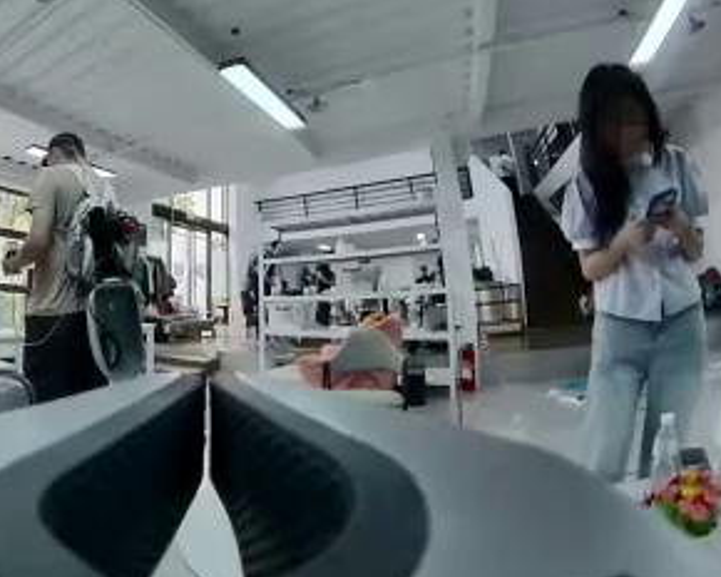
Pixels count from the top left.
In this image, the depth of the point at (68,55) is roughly 1.8 m.
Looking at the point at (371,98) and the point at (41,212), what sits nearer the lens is the point at (41,212).
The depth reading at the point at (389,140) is 4.4 m.
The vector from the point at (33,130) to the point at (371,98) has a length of 3.8 m.
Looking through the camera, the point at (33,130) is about 2.7 m away.
